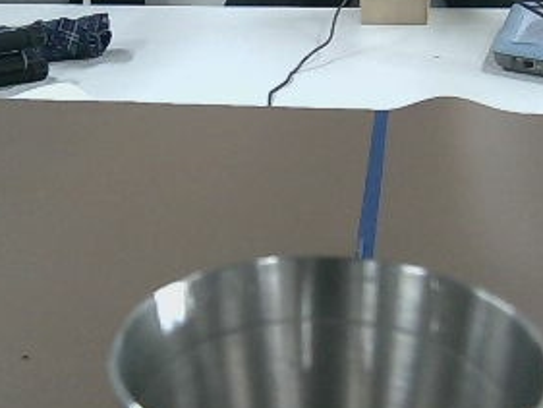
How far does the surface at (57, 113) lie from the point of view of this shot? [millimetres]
about 673 millimetres
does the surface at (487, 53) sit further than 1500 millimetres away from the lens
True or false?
false
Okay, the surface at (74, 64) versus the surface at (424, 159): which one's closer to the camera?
the surface at (424, 159)
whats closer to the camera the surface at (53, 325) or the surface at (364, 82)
the surface at (53, 325)
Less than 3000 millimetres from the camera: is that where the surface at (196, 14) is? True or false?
true
